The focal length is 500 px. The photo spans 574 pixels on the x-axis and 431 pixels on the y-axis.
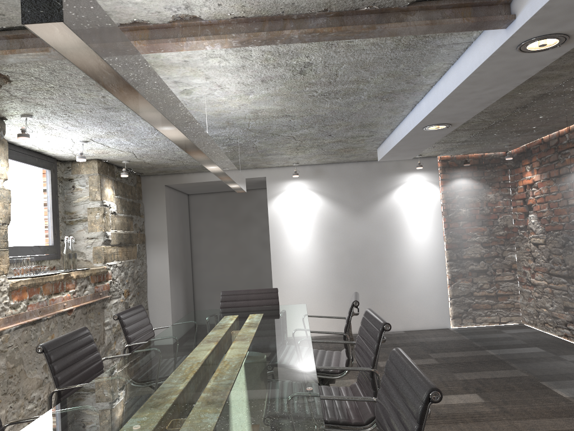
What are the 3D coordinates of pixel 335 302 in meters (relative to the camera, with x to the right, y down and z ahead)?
(0.61, 1.08, 6.21)

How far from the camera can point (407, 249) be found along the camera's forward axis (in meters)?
6.23

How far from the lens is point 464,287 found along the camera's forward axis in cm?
556

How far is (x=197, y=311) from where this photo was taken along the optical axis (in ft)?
12.9

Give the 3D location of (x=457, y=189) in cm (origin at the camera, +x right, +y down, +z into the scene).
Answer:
(192, -29, 560)

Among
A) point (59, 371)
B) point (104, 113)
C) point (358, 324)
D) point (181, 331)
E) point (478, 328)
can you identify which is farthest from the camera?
point (358, 324)

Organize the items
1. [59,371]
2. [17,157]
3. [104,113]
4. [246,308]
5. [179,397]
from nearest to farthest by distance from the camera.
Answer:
[179,397]
[59,371]
[104,113]
[246,308]
[17,157]

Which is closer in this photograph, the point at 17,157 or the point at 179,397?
the point at 179,397

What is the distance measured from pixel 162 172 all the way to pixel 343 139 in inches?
99.0

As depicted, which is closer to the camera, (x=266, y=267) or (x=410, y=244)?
(x=410, y=244)

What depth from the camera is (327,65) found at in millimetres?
2678

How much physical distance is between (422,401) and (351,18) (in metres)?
1.53

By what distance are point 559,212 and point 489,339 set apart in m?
1.92

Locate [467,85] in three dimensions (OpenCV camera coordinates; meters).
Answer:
(1.00, -0.72, 2.74)

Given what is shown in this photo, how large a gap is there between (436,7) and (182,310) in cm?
564

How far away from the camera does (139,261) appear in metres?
6.00

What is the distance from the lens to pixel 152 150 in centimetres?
471

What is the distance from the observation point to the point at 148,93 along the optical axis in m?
1.35

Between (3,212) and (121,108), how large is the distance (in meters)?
1.03

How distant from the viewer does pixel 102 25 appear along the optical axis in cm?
104

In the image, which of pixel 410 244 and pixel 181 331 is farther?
pixel 410 244

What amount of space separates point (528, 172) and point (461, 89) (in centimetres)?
145

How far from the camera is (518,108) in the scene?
397cm
